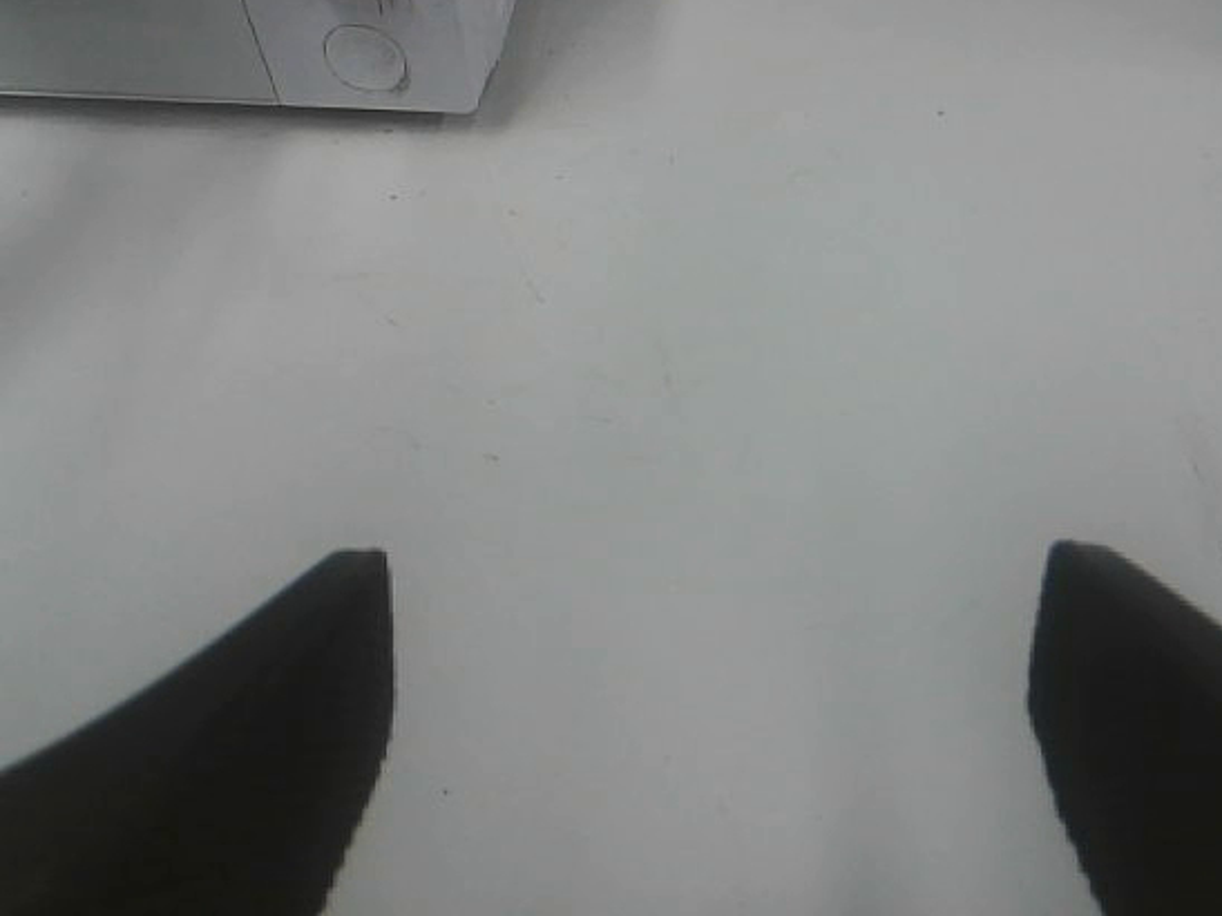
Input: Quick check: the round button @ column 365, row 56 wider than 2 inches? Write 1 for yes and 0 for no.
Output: 0
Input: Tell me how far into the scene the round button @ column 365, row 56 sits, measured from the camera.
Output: Seen from the camera, the round button @ column 365, row 56 lies at a depth of 20 inches.
